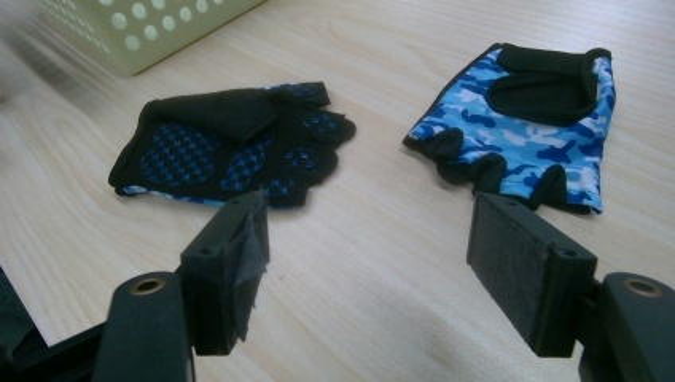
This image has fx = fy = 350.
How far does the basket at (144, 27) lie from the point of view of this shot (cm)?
24.1 centimeters
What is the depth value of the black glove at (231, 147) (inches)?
7.3 inches
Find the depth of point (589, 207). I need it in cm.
15.5 centimeters
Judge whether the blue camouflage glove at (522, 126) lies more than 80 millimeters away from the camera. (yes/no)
Yes
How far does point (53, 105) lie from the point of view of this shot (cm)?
24.5 centimeters
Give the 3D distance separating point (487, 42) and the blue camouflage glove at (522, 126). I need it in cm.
9.4 centimeters
